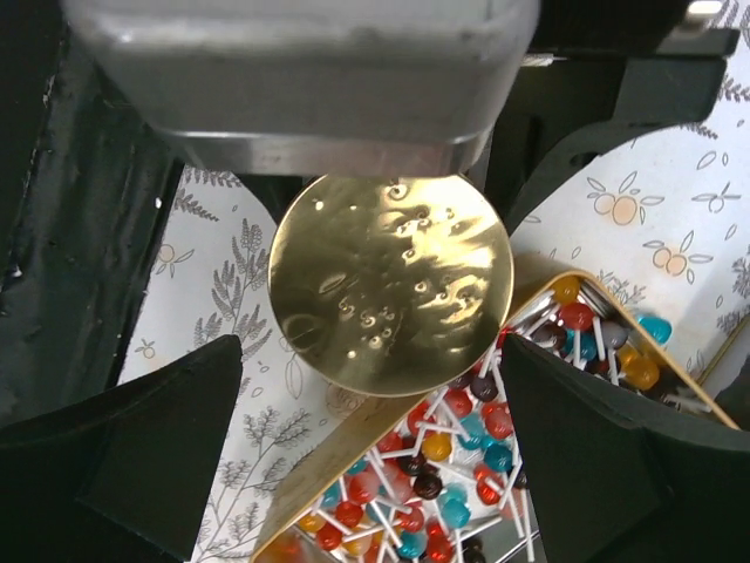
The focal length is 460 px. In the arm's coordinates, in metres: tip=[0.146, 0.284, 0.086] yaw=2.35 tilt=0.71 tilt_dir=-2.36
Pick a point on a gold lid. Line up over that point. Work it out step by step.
Gold lid: at (391, 270)
Going straight down, the gripper lands at: (371, 340)
Error right in the picture ≈ 0.007 m
Error up in the picture ≈ 0.024 m
Picture right, in the arm's axes = (cos(yaw), sin(yaw)) = (cos(2.35), sin(2.35)) = (-0.703, 0.711)
Picture up, in the arm's axes = (-sin(yaw), cos(yaw)) = (-0.711, -0.703)
Move = error right × picture right + error up × picture up = 0.007 × (-0.703, 0.711) + 0.024 × (-0.711, -0.703) = (-0.022, -0.012) m
New position = tip + move = (0.146, 0.284) + (-0.022, -0.012) = (0.124, 0.272) m
Distance to move = √((-0.022)² + (-0.012)²) = 0.025 m
Lined up before the move (within 0.02 m)? 0.025 ≥ 0.02, so no
